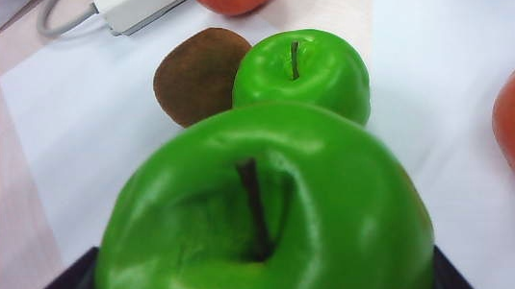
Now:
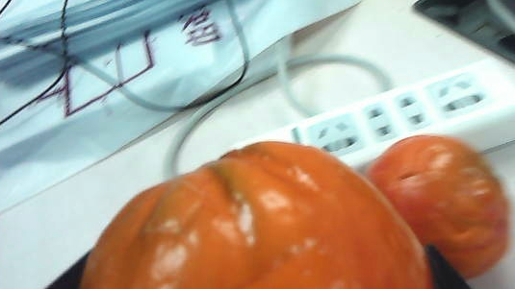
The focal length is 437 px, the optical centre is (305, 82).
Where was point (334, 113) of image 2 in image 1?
out of view
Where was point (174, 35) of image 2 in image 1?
out of view
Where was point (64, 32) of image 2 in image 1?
out of view
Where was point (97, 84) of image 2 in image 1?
out of view
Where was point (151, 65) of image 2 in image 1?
out of view
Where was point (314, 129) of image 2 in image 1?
out of view
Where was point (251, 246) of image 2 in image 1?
out of view
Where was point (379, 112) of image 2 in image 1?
out of view
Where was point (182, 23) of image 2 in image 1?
out of view
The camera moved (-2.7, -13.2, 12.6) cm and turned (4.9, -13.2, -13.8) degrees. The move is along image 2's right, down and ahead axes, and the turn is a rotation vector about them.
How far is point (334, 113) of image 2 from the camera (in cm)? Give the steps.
In image 1: out of view, so can't triangulate
Depth by eye ≈ 30.9 cm
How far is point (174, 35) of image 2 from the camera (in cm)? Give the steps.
In image 1: out of view, so can't triangulate
Depth by eye ≈ 45.3 cm
